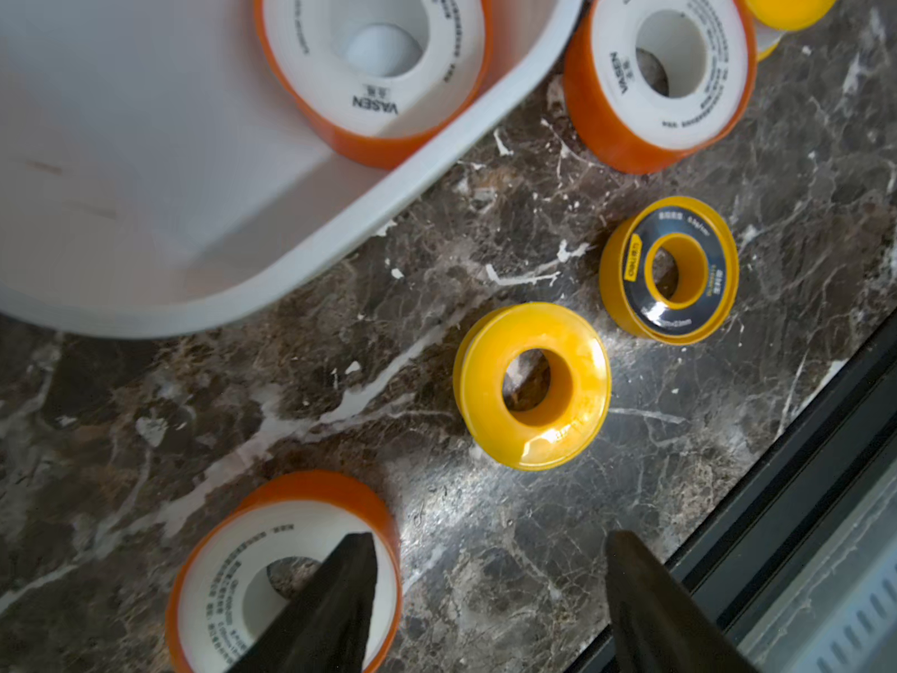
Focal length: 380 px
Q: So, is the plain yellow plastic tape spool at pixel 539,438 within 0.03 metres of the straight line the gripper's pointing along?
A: yes
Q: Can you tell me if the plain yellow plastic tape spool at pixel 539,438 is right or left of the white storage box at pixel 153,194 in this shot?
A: right
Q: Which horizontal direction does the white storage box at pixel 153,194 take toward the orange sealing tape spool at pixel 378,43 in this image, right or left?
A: right
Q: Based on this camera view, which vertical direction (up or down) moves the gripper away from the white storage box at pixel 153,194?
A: down
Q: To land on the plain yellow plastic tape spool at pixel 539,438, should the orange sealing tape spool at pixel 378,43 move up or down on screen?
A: down
